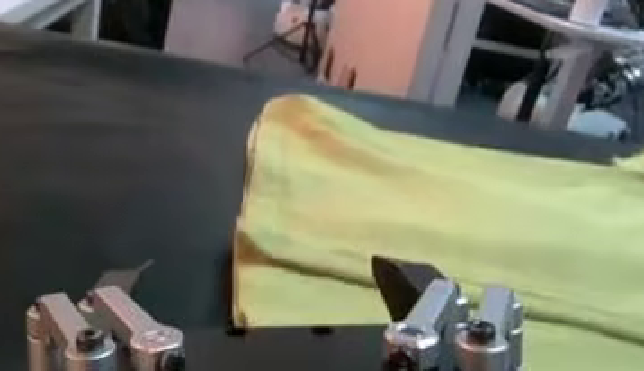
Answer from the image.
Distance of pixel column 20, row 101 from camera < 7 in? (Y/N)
N
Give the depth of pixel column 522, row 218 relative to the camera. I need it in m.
0.422
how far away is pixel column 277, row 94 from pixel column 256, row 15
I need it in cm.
397.9
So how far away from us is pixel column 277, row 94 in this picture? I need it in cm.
53.2
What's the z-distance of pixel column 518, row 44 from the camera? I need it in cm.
385.1
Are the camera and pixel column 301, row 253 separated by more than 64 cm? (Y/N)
N
